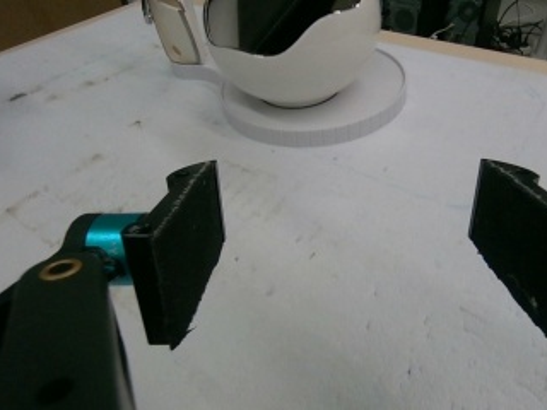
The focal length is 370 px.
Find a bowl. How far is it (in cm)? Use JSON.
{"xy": [293, 52], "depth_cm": 24.2}
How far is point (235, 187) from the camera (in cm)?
25.8
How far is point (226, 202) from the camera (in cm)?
24.8
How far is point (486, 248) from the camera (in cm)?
10.5
